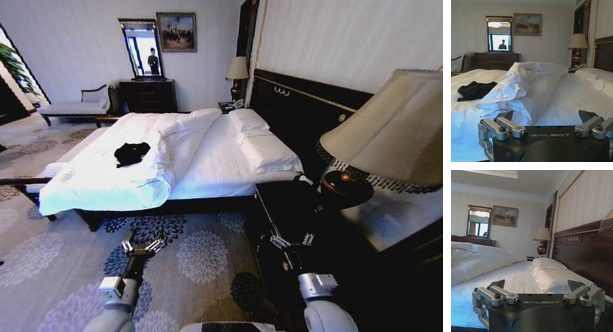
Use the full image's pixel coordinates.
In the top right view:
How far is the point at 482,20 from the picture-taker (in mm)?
4062

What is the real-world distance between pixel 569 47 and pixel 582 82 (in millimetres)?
1443

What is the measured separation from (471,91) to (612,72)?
1.742 meters

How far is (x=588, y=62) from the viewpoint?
2.943 metres

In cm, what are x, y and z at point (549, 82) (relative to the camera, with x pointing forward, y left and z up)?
(122.7, -14.8, -1.2)

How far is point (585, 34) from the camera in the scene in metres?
3.108

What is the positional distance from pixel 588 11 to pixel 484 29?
2.763m

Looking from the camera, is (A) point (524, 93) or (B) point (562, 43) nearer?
(A) point (524, 93)

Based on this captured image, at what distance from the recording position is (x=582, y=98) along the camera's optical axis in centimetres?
117.9

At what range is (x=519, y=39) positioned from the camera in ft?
13.697

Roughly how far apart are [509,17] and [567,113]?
378.0 cm

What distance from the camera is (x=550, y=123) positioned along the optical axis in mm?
837

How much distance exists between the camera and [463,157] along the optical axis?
76.8cm

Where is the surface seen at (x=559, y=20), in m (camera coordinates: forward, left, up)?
(4.071, -0.776, 1.728)

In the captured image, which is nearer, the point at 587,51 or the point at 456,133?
the point at 456,133

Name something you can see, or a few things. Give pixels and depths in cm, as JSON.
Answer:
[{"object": "T-shirt", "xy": [475, 89], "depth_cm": 106.6}]

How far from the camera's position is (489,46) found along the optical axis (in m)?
4.176

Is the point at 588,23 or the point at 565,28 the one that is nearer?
the point at 588,23
